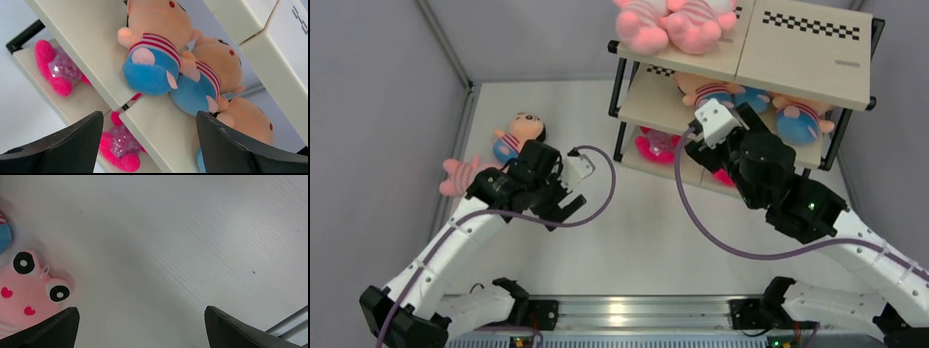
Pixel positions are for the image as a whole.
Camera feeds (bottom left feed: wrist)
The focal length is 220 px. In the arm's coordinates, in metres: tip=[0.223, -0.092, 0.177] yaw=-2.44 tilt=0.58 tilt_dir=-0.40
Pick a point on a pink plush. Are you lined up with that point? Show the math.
Pink plush: at (17, 295)
Spot straight below the gripper: (177, 256)
Offset right in the picture ~ -0.204 m
Offset up in the picture ~ -0.048 m
Picture right, in the arm's axes = (cos(yaw), sin(yaw)) = (cos(-2.44), sin(-2.44)) = (-0.764, -0.645)
Picture up, in the arm's axes = (-sin(yaw), cos(yaw)) = (0.645, -0.764)
Move = offset right * picture right + offset up * picture up = -0.204 * (-0.764, -0.645) + (-0.048) * (0.645, -0.764) = (0.125, 0.168) m
Goal = tip + move = (0.223, -0.092) + (0.125, 0.168) = (0.348, 0.076) m
Distance to move = sqrt(0.125**2 + 0.168**2) = 0.209 m
Lined up (within 0.02 m)? 0.209 >= 0.02, so no
